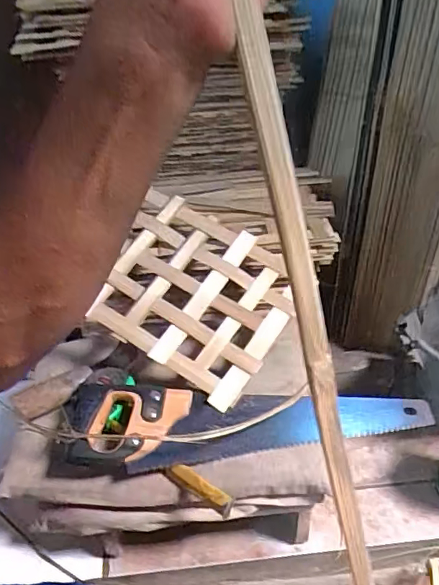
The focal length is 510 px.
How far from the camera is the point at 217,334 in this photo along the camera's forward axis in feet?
2.220

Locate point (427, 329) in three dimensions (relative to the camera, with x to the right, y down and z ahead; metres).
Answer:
(0.356, 0.067, 0.883)

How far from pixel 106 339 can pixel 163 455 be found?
0.823 feet

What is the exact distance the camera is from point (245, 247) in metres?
0.755

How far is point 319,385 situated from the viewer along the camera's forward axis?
12.43 inches

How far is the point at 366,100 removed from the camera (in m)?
1.037

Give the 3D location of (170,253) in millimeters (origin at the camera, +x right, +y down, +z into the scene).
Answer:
(-72, -54, 756)

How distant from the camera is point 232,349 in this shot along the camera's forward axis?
2.217 feet

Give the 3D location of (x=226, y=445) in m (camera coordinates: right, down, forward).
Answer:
(0.008, 0.186, 0.603)

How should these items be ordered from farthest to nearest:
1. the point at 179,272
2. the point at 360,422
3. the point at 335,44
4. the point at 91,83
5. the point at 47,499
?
the point at 335,44
the point at 179,272
the point at 360,422
the point at 47,499
the point at 91,83

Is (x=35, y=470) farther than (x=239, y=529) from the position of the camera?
No

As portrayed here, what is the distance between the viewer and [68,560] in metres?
0.637

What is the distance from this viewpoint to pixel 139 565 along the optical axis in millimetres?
634

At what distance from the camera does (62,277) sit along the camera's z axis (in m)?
0.296

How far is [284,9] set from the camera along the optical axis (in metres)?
0.806

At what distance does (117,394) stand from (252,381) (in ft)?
0.595

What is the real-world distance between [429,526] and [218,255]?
483 millimetres

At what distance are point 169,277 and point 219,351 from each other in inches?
5.29

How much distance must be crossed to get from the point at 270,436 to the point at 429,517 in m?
0.282

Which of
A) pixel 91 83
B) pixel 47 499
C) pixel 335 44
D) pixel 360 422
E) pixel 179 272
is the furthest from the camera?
pixel 335 44

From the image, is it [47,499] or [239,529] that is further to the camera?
[239,529]

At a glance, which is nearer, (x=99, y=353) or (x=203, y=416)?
(x=203, y=416)

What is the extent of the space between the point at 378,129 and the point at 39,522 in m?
0.839
